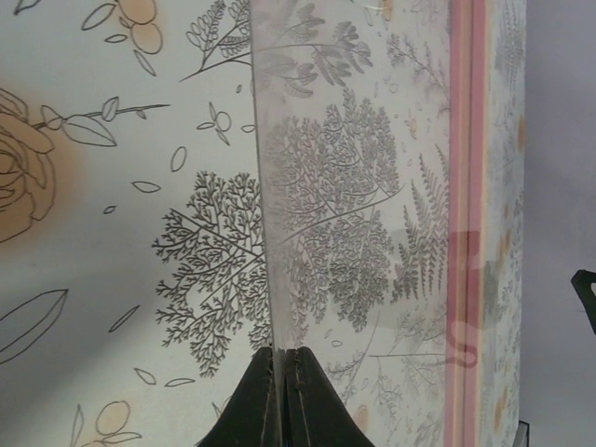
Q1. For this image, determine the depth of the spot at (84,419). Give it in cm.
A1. 8.7 cm

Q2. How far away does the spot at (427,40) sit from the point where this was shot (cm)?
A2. 24.5 cm

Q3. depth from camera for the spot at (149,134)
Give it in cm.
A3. 9.7 cm

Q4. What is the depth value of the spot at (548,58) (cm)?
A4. 54.8 cm

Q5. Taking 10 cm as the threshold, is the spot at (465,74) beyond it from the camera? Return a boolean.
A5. true

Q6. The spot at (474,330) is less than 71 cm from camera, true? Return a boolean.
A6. true

